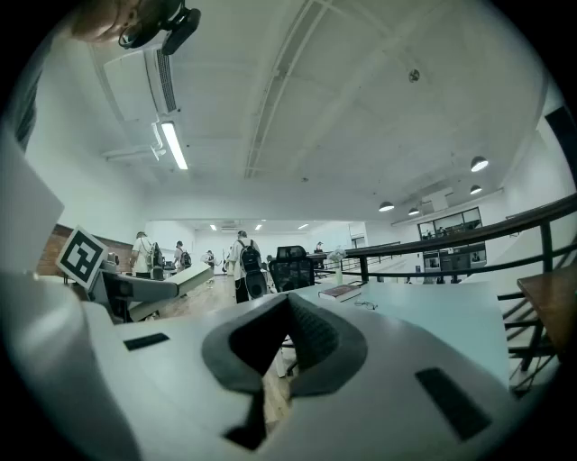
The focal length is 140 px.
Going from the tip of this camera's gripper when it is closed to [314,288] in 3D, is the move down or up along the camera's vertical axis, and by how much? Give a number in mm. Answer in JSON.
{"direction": "down", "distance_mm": 434}

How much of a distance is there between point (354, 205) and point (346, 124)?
291.0 cm

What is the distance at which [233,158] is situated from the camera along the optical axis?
2.859m

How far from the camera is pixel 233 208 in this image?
3.353 m

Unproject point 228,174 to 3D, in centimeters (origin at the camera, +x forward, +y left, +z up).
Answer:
(336.3, 163.5, 144.9)

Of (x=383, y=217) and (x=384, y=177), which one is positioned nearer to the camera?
(x=384, y=177)

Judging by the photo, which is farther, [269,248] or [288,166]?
[269,248]

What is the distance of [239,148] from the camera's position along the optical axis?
2605 millimetres

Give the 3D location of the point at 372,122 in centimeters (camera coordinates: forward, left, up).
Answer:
(216.8, -176.1, 221.0)

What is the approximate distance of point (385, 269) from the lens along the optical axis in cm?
476.5

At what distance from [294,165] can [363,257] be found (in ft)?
10.143

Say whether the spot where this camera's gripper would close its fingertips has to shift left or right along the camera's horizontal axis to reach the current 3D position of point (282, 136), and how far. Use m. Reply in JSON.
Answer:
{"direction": "left", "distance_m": 0.129}

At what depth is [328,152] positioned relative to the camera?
306.6 centimetres

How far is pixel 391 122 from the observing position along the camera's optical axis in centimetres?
204.8

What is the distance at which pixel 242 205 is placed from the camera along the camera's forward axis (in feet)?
11.286

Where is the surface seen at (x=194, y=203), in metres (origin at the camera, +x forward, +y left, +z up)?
(3.054, 2.432, 0.634)

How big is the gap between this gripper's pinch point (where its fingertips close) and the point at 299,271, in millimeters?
1377

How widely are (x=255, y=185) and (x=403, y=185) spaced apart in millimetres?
5404

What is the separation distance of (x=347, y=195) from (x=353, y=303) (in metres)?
4.550

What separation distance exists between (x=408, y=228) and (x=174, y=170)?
9021 millimetres

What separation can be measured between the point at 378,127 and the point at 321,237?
4.068m

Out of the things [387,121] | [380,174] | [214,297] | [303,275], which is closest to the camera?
[303,275]

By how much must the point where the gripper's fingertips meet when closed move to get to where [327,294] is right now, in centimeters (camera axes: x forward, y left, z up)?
(60.0, -22.5, -32.7)

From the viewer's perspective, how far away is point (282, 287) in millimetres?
1278

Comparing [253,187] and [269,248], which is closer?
[253,187]

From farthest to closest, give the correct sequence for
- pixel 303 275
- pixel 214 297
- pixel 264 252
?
pixel 264 252 → pixel 214 297 → pixel 303 275

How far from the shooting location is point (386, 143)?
2640mm
